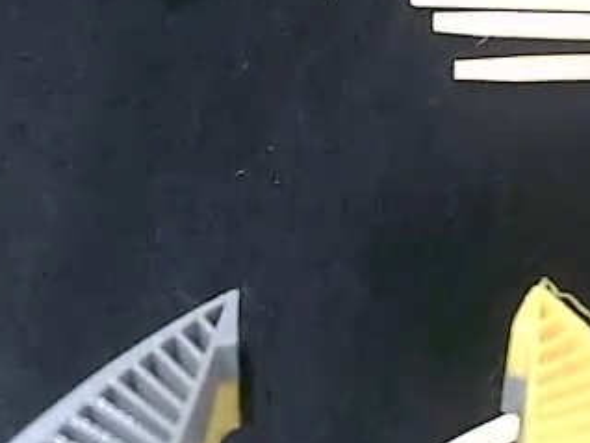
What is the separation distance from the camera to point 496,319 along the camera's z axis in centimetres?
18.2

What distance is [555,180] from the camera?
18.4cm

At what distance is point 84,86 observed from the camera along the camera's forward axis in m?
0.189

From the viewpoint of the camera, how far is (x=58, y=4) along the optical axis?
190 millimetres

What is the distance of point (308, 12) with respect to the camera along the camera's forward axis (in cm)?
18.8

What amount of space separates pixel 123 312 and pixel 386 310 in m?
0.057

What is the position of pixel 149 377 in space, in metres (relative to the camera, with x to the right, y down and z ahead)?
(-0.019, 0.020, 0.110)

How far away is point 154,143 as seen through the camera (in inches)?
7.37

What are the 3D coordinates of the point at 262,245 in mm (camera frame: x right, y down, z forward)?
(-7, 5, 185)

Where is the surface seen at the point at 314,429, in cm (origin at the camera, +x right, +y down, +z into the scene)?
(0.4, 4.4, 18.2)

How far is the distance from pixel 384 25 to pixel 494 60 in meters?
0.025

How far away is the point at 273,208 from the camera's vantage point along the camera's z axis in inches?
7.30

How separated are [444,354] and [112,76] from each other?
9.6cm

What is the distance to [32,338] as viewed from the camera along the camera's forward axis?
185 millimetres

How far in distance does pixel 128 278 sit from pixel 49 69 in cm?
5.1

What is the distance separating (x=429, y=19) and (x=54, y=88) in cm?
8.6

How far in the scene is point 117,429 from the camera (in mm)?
100
